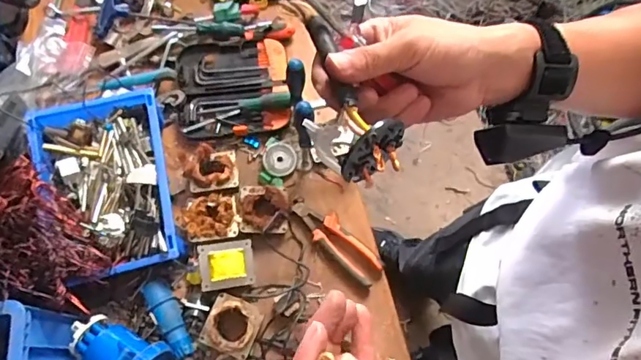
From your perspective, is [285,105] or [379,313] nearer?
[379,313]

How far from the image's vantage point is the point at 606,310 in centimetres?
34.5

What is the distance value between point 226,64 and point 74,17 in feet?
1.164

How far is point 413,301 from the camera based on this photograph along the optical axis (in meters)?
1.441

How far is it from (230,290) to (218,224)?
112mm

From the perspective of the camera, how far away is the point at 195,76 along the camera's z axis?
0.946 meters

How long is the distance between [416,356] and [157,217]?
878mm

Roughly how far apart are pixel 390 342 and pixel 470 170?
955 mm

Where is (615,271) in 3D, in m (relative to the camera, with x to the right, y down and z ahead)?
(0.209, 0.064, 0.337)

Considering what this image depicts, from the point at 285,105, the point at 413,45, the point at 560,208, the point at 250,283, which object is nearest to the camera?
the point at 413,45

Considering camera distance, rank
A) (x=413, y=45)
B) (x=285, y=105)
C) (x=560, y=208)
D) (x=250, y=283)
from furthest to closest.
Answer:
(x=285, y=105), (x=250, y=283), (x=560, y=208), (x=413, y=45)

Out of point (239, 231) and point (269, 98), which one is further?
point (269, 98)

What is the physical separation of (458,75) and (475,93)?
2.6cm

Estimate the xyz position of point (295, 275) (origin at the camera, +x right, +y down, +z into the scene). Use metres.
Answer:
(-0.042, 0.163, 0.812)

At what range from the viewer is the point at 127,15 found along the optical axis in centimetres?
101.0

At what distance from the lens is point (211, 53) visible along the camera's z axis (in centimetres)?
97.0

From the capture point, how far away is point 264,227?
810mm

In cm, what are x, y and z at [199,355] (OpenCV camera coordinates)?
(-19.4, 28.2, 76.4)

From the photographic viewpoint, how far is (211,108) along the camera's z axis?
921mm

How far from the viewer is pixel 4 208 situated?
2.210ft

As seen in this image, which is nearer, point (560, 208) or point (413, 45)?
point (413, 45)

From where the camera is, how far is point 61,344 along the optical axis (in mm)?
714

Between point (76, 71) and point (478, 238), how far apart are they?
0.824 metres
